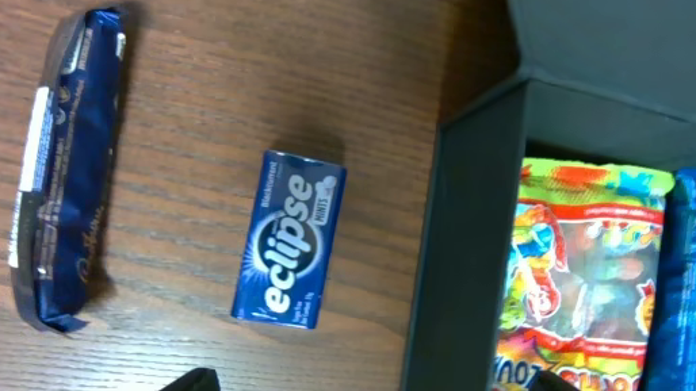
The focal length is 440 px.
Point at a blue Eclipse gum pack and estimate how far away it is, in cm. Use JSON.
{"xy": [299, 194], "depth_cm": 19.8}
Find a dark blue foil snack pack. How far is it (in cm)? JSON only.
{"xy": [61, 202], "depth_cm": 17.3}
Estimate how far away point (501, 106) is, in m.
0.18
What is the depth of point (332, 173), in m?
0.20
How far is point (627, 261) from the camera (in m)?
0.24
